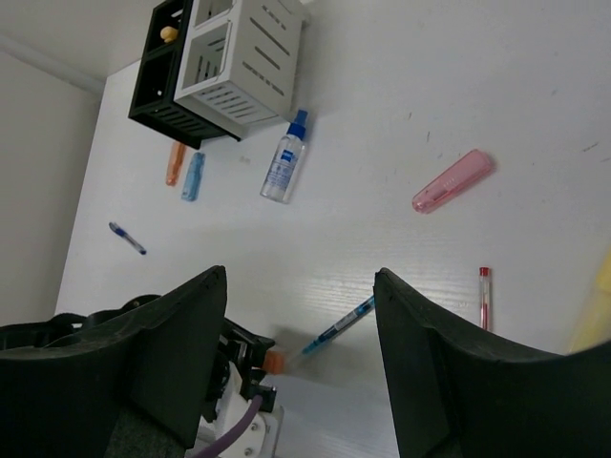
Operator: 7 cm forward along the gripper axis — would that still leave it short of the blue marker at (327,336)?
A. No
B. Yes
Robot: B.
Operator: How much approach distance remains between the fingertips and the translucent pink marker at (475,166)?
A. 66 cm
B. 36 cm
C. 11 cm
D. 20 cm
Robot: D.
Operator: If the gripper were to line up with the blue marker at (327,336), would it shift left or right?
A. right
B. left
Robot: A.
Operator: hmm, the translucent pink marker at (475,166)... left of my hand or right?
A. right
B. left
Robot: A.
